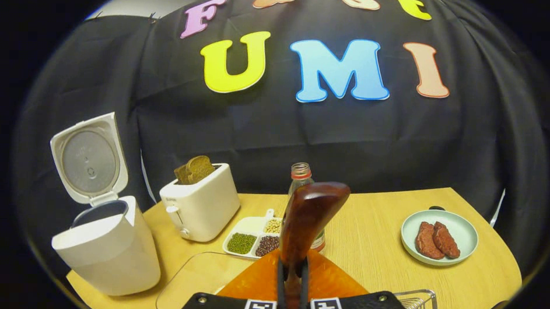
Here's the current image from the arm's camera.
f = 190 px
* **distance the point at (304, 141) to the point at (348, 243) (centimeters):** 46.8
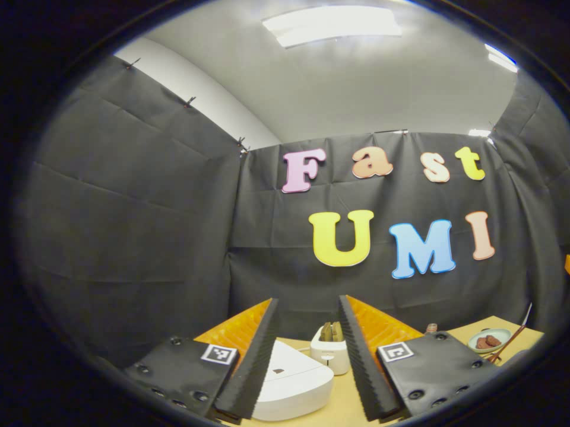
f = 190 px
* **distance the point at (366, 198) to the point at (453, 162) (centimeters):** 69.4
